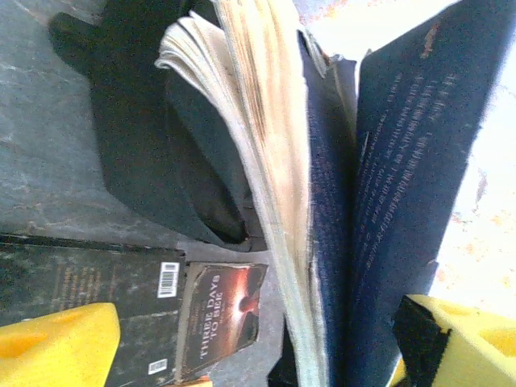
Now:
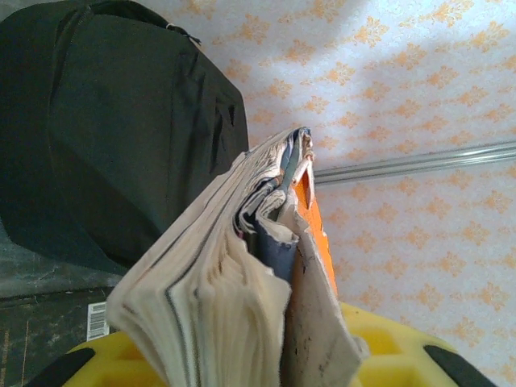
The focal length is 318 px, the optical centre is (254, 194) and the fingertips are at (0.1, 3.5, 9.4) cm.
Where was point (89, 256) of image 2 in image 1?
[171, 213]
